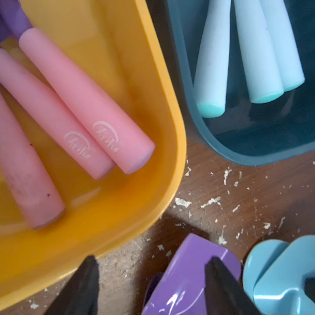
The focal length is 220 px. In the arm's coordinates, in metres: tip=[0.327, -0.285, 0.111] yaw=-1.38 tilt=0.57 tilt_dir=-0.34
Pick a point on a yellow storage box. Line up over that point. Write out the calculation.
Yellow storage box: pixel (161, 86)
Going straight down, the gripper lands at: (134, 226)
Error right in the image ≈ 0.015 m
Error up in the image ≈ 0.072 m
Image right, in the arm's axes = (cos(yaw), sin(yaw)) = (cos(-1.38), sin(-1.38)) = (0.190, -0.982)
Image up, in the arm's axes = (-sin(yaw), cos(yaw)) = (0.982, 0.190)
Move = error right × image right + error up × image up = 0.015 × (0.190, -0.982) + 0.072 × (0.982, 0.190) = (0.074, -0.001) m
Target = tip + move = (0.327, -0.285) + (0.074, -0.001) = (0.401, -0.286) m
Distance to move = √(0.074² + (-0.001)²) = 0.074 m
Lined up already (within 0.02 m)? 0.074 ≥ 0.02, so no
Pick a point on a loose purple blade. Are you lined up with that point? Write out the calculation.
Loose purple blade: pixel (189, 276)
Going straight down, the gripper lands at: (134, 226)
Error right in the image ≈ 0.059 m
Error up in the image ≈ -0.066 m
Image right, in the arm's axes = (cos(yaw), sin(yaw)) = (cos(-1.38), sin(-1.38)) = (0.190, -0.982)
Image up, in the arm's axes = (-sin(yaw), cos(yaw)) = (0.982, 0.190)
Move = error right × image right + error up × image up = 0.059 × (0.190, -0.982) + (-0.066) × (0.982, 0.190) = (-0.054, -0.070) m
Target = tip + move = (0.327, -0.285) + (-0.054, -0.070) = (0.273, -0.355) m
Distance to move = √((-0.054)² + (-0.070)²) = 0.088 m
Lined up (within 0.02 m)? 0.088 ≥ 0.02, so no
